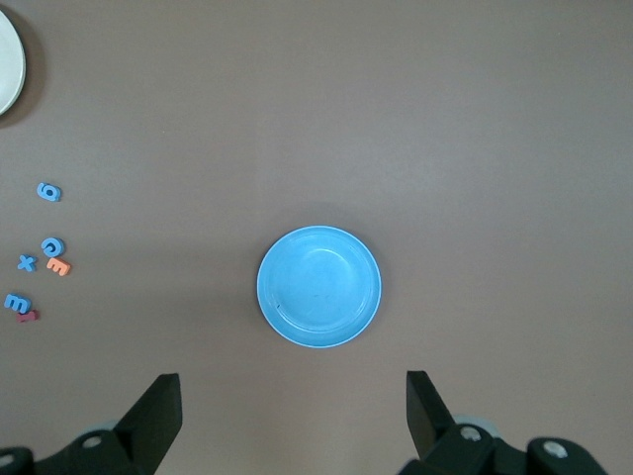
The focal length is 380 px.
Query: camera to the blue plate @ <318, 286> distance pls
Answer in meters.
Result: 0.624 meters
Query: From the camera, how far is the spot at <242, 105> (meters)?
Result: 0.604 meters
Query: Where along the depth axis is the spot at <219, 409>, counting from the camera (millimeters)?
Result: 652 millimeters
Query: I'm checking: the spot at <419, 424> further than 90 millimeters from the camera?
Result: yes
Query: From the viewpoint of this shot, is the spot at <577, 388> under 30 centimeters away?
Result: no
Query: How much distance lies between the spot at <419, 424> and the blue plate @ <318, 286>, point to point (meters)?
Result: 0.497 meters
